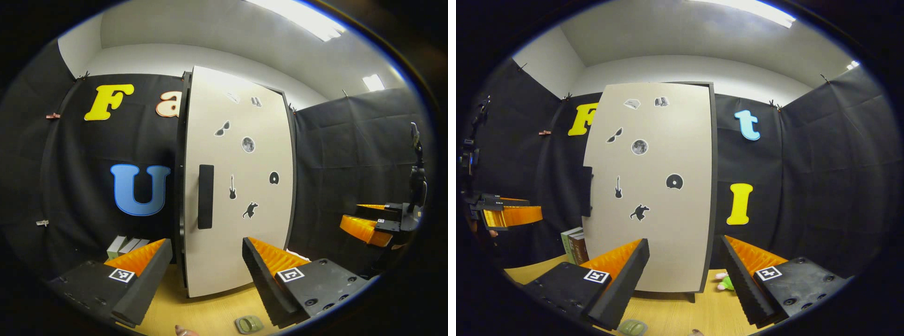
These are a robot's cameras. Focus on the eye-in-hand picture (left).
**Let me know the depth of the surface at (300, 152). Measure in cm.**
The camera is 130.2 cm from the surface at (300, 152).

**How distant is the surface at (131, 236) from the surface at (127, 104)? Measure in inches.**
About 35.3 in, straight-line.

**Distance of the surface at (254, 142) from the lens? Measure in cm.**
Estimated at 43.0 cm.

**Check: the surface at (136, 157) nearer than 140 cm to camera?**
yes

